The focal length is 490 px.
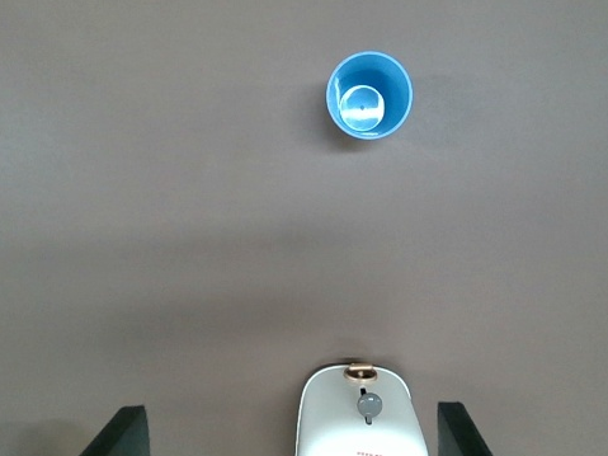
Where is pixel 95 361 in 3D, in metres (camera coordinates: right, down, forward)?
(-0.266, 0.171, 0.637)

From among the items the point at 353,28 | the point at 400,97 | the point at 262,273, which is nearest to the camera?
the point at 400,97

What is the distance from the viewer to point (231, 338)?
623 mm

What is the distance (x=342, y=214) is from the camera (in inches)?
23.42

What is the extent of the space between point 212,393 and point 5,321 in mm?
278

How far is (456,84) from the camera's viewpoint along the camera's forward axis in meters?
0.568

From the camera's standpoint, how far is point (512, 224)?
584 mm

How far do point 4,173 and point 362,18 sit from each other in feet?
1.537

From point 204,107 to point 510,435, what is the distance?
56.4 cm

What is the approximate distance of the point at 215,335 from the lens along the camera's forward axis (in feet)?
2.045

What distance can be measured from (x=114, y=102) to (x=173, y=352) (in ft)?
1.034

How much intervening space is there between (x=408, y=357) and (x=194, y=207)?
32.4 cm

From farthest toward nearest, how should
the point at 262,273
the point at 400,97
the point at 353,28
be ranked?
the point at 262,273
the point at 353,28
the point at 400,97

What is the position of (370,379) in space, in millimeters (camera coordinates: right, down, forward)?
(76, 174, 559)

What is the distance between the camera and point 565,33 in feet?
1.813

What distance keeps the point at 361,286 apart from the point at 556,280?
9.51 inches

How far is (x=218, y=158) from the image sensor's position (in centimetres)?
59.4

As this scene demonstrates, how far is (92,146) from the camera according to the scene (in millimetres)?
601

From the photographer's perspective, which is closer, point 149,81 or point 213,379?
point 149,81

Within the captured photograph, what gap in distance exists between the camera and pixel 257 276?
61.1cm

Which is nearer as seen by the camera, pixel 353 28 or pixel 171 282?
pixel 353 28

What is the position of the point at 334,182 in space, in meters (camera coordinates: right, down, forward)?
(0.037, -0.054, 0.591)
